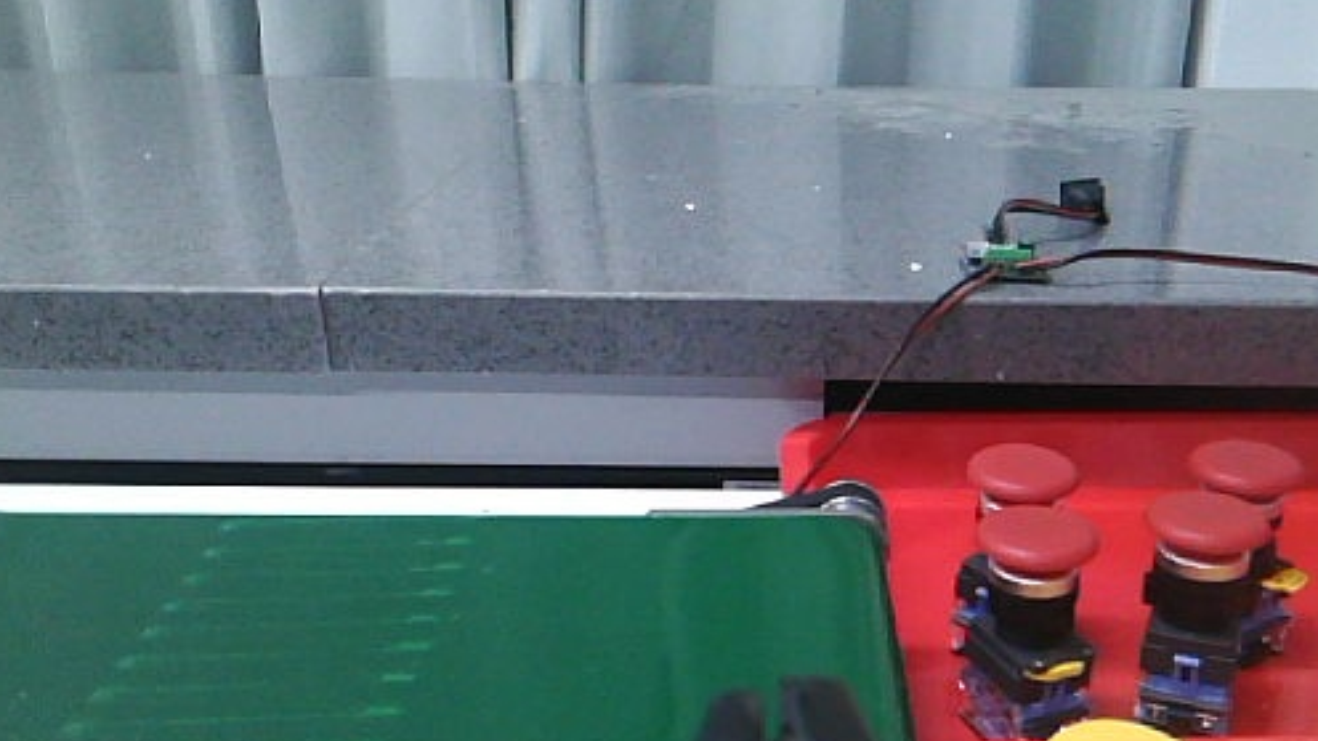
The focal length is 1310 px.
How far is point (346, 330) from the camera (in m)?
0.570
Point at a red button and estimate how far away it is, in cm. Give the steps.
Pixel: (1024, 540)
Endpoints: (981, 543), (1098, 543)
Apparent size = 1098 - 981 = 117 px
Actual size: about 3.5 cm
Distance from the camera = focal length * actual size / apparent size = 1310 * 3.5 / 117 = 39.2 cm
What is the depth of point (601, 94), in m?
1.057
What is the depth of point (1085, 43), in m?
1.207
